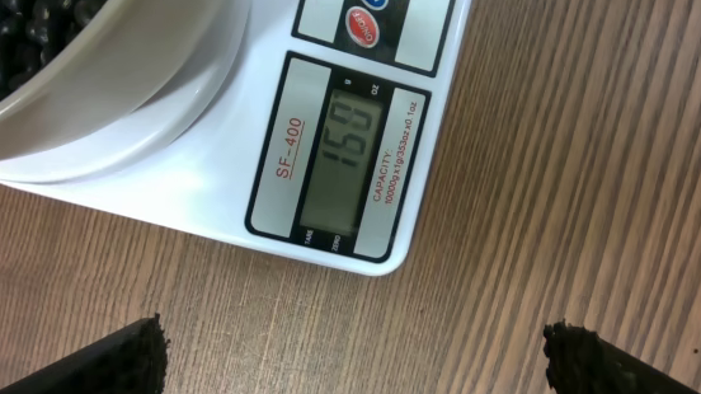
Query: the depth at the point at [443, 251]?
Result: Around 17.2 centimeters
Query: Estimate the camera's range to the point at [588, 43].
Result: Around 16.6 centimeters
Query: Which is the closer of the two, the point at [678, 345] or the point at [83, 85]?
Result: The point at [83, 85]
Query: Please tell me whether the point at [64, 127] or the point at [260, 318] is farther from the camera.
Result: The point at [260, 318]
Query: Estimate the extra distance from the camera to the point at [46, 360] compared with the display at [346, 159].
Result: Around 2.7 centimeters
Query: Let me check the distance from the point at [46, 360] to the point at [678, 345].
Result: Around 27.2 centimeters
